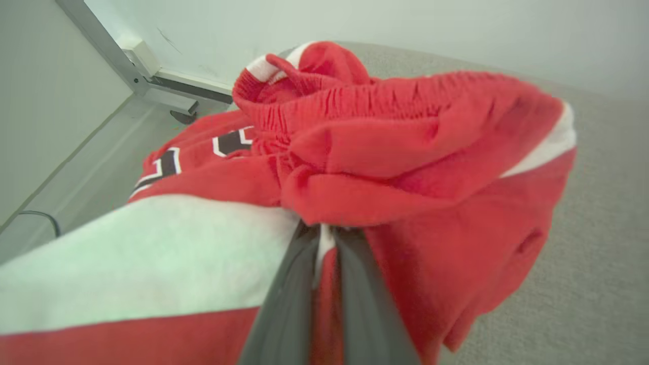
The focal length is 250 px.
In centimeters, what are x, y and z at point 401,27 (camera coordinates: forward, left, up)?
(36.0, -11.2, 25.0)

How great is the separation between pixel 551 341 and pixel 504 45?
380 mm

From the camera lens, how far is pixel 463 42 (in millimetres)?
347

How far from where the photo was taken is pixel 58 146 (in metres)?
0.499

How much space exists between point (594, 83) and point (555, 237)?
347mm

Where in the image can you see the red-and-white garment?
[416, 152]

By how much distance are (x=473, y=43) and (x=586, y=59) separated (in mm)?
147

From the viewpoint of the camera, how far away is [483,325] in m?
0.127

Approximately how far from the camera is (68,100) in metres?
0.492

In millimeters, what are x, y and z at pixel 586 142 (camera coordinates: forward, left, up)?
(192, -215, 43)

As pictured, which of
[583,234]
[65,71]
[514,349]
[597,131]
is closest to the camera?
[514,349]

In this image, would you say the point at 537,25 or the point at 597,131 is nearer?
the point at 597,131

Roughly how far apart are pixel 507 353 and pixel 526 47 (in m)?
0.396

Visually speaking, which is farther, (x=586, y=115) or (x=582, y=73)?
(x=582, y=73)

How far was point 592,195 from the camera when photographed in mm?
162

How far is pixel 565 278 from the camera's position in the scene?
5.35 inches

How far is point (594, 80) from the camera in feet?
1.056

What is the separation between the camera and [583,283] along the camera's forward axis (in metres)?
0.134
